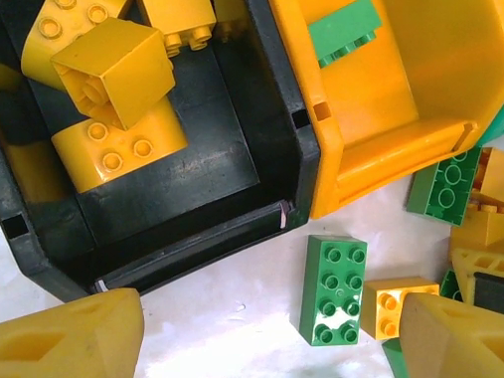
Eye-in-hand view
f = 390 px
Compared with the green brick at (336, 259), is the black container at (239, 187) on the right or the left in the picture? Answer: left
can you tell me if the black container at (239, 187) is down or up from the green brick at (336, 259) in the picture? Answer: up
